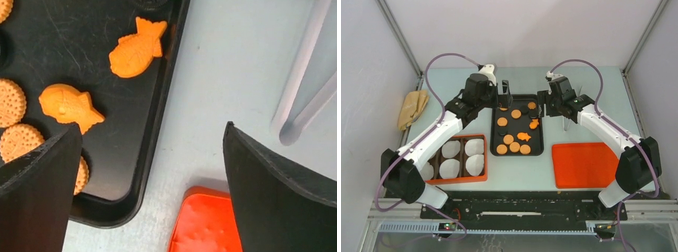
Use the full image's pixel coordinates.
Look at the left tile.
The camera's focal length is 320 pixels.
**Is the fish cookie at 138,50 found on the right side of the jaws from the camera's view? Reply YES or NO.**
NO.

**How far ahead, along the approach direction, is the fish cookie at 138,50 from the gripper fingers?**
Approx. 128 mm.

